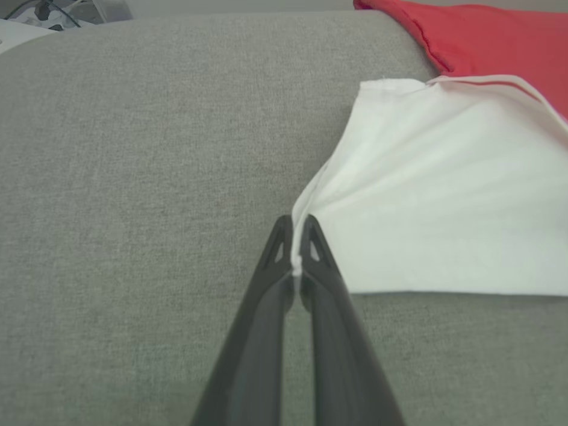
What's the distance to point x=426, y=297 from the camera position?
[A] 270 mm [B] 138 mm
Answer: B
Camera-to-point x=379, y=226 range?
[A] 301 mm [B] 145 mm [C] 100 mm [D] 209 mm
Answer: B
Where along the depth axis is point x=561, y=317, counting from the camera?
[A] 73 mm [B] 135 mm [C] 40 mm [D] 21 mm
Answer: B
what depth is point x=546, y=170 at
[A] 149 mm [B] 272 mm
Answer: A
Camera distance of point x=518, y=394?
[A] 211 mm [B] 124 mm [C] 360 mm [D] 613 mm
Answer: B
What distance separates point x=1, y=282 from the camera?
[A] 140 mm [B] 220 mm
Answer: A
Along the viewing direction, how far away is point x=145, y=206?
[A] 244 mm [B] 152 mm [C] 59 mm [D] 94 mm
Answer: B
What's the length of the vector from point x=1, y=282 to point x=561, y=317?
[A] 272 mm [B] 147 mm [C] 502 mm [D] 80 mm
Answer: A
